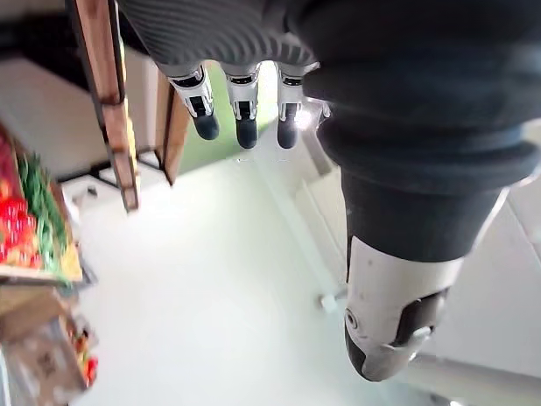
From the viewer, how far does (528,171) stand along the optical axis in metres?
0.060

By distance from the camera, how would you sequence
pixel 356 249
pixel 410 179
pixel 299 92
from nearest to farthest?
pixel 410 179
pixel 356 249
pixel 299 92

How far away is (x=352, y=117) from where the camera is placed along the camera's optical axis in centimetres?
6.6

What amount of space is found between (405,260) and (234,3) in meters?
0.084

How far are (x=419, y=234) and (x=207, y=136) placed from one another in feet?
0.473

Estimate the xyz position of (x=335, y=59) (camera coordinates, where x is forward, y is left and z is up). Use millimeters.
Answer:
(61, -15, 33)

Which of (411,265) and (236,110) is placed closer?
(411,265)

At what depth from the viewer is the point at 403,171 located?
0.203ft

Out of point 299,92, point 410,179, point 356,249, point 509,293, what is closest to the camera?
point 410,179

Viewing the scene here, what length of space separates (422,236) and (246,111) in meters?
0.135

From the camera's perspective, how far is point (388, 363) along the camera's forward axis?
0.323 ft

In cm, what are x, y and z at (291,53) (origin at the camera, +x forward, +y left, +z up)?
(8.7, -0.7, 4.9)

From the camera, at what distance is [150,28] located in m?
0.083

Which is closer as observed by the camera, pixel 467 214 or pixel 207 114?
pixel 467 214

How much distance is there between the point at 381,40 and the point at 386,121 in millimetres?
16

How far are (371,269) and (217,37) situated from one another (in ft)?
0.285

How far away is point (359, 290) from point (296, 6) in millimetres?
85

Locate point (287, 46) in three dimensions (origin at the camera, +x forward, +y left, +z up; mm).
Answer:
(84, -5, 49)

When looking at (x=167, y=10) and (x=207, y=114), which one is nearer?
(x=167, y=10)

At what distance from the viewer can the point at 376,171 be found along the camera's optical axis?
65mm

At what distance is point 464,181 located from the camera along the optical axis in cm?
6.0

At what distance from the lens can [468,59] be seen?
1.90 inches

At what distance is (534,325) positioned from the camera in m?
1.293
